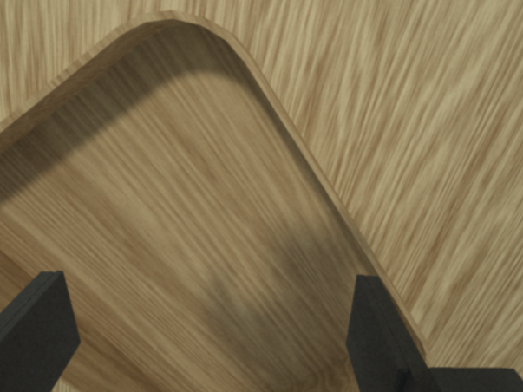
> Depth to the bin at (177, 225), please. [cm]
~24.7 cm.
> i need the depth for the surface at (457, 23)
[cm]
~19.9 cm.
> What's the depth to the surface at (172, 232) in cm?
~25.0 cm.
